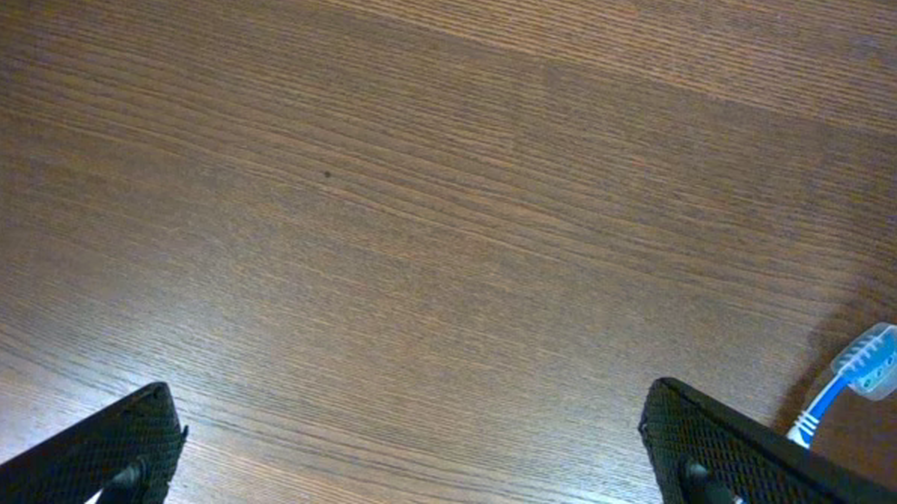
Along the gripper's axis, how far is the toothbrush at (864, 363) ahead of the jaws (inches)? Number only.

4.9

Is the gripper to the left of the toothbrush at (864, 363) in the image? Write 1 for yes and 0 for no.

1

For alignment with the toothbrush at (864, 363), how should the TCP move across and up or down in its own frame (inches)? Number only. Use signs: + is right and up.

9.1, -3.8

